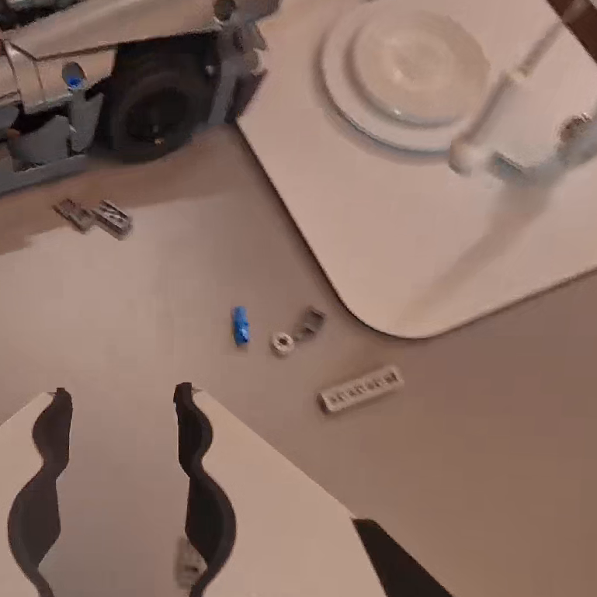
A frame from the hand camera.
| the point at (544,487) observed depth | 26.0 cm |
| viewer distance to the point at (209,224) | 27.8 cm |
| distance camera to the point at (289,470) | 10.5 cm |
| the point at (177,179) distance to camera | 28.5 cm |
